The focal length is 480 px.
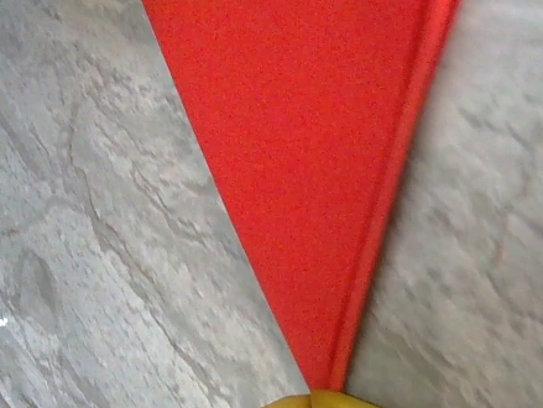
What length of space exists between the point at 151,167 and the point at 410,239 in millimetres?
65

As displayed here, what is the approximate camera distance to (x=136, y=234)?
0.404 ft

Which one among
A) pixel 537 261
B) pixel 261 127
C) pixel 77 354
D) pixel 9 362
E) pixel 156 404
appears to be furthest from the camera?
pixel 9 362

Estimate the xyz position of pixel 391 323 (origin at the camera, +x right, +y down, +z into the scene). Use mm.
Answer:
(20, 20, 78)

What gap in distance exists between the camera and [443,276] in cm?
7.1

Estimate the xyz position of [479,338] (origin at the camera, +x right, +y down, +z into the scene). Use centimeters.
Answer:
(3.1, 2.0, 6.9)

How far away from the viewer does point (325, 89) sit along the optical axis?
77 mm

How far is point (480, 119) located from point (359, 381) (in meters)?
0.050

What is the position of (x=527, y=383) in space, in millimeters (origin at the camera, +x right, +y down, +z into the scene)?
(37, 26, 65)

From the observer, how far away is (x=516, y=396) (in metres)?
0.066

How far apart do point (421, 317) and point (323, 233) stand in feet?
0.070

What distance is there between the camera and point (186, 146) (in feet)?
0.345

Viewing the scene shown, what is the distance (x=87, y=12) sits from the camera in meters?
0.120

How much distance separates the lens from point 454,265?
7.0cm

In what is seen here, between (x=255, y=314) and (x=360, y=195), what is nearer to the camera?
(x=360, y=195)

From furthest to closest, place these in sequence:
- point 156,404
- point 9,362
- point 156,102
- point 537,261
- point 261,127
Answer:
point 9,362
point 156,404
point 156,102
point 261,127
point 537,261

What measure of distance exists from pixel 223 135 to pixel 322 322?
0.040m

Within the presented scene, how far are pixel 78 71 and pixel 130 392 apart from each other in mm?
89

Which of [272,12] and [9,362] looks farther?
[9,362]

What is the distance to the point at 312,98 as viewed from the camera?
79 millimetres

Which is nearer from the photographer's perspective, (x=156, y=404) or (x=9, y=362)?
(x=156, y=404)

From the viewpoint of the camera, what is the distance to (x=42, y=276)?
0.536 feet
